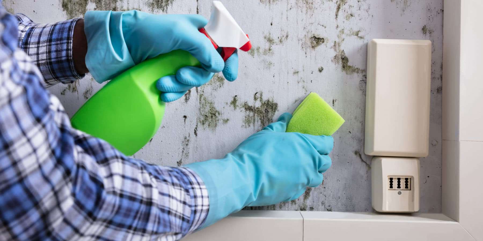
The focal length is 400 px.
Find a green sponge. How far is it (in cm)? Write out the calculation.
Location: (315, 117)
Edges: (292, 116), (345, 120)
Size in the image = sqrt((345 - 292)**2 + (120 - 116)**2) = 53 px
Real size ~ 8.5 cm
Depth = focal length * real size / size in the image = 400 * 8.5 / 53 = 64.2 cm
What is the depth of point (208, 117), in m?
0.679
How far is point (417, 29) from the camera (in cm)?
66.8
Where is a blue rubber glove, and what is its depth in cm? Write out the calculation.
Location: (147, 43)
Edges: (85, 34), (236, 56)
Size in the image = sqrt((236 - 85)**2 + (56 - 34)**2) = 153 px
Real size ~ 20.7 cm
Depth = focal length * real size / size in the image = 400 * 20.7 / 153 = 54.1 cm
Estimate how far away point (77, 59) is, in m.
0.578
